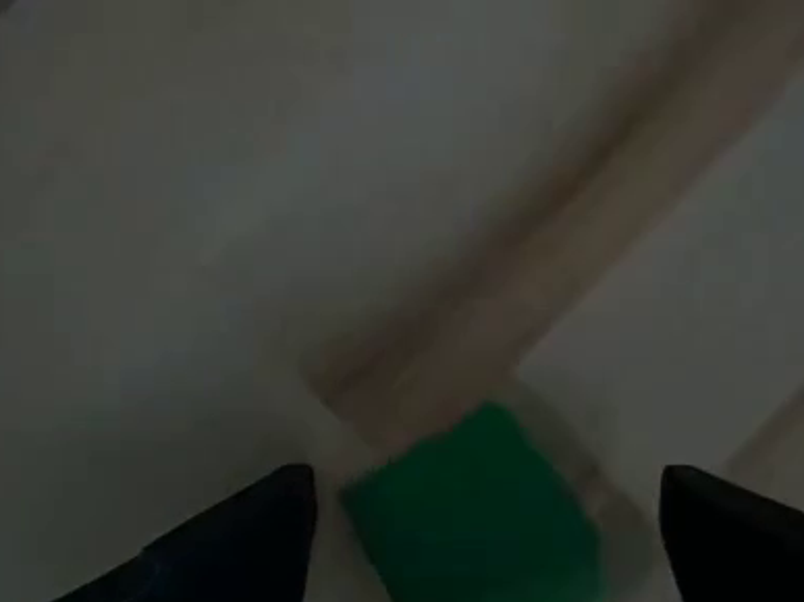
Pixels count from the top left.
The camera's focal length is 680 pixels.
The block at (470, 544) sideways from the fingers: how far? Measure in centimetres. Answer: Left: 0.3 cm
